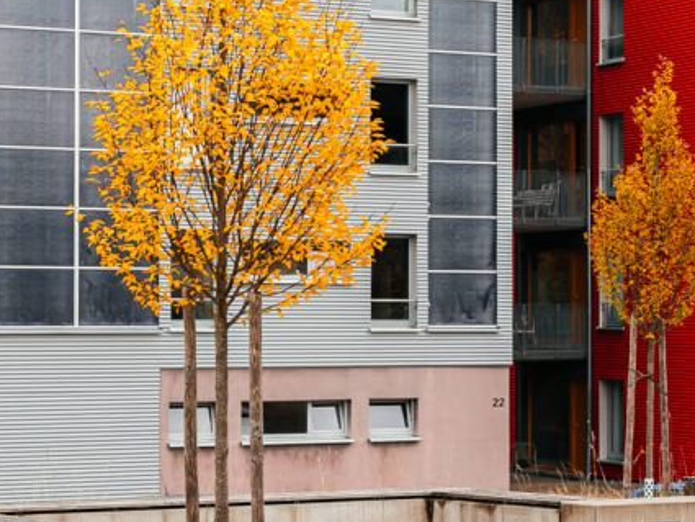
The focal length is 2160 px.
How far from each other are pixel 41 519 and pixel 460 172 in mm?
20914

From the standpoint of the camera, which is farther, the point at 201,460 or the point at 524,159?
the point at 524,159

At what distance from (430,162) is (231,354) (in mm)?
5830

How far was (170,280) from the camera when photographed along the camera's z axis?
13.9 metres

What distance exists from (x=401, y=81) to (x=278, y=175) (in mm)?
27395

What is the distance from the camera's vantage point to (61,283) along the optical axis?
1468 inches

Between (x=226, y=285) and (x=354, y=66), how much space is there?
2032mm

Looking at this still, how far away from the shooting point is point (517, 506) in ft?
73.1

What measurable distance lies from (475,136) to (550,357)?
6384mm

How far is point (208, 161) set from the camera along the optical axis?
44.3 feet

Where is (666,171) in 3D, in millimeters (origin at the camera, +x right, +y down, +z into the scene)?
(5729, -1616, 38665)

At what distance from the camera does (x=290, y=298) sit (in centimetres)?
1414

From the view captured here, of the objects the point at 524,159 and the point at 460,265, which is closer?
the point at 460,265

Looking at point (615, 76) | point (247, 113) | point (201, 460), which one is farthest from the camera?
point (615, 76)

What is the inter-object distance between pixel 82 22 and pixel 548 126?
14481mm

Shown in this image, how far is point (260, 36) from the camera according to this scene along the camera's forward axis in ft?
44.7

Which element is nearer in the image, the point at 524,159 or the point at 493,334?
the point at 493,334

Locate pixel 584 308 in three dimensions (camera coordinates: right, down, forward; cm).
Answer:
(510, 102, 4630)

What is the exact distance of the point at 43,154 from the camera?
37.4 m

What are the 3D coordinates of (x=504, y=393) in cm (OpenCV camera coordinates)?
(300, 253, 4106)

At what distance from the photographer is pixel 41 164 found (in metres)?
37.3

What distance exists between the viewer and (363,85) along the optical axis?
14.2 m

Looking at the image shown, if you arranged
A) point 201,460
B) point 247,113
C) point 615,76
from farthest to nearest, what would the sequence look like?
point 615,76 → point 201,460 → point 247,113
